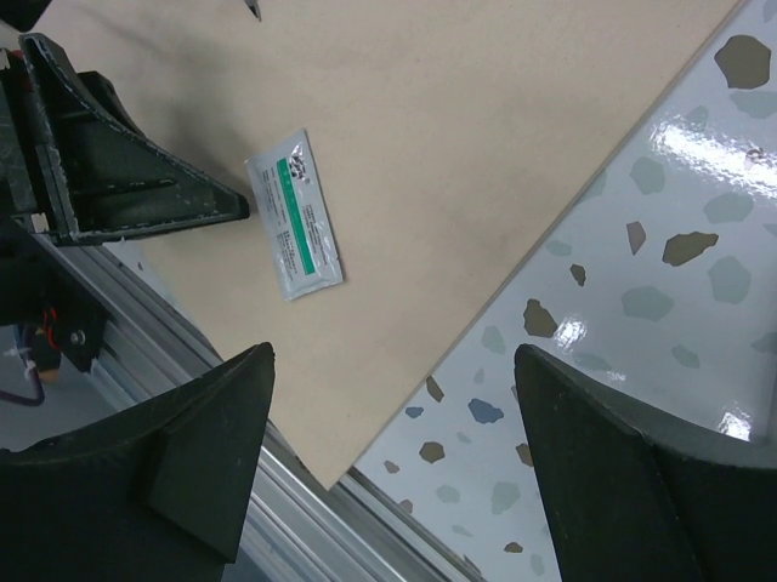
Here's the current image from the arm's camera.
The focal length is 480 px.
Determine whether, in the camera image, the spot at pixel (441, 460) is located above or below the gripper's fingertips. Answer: below
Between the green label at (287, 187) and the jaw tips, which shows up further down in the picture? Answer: the jaw tips
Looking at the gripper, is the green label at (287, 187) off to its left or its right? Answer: left
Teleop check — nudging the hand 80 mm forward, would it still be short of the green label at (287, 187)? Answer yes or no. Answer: yes
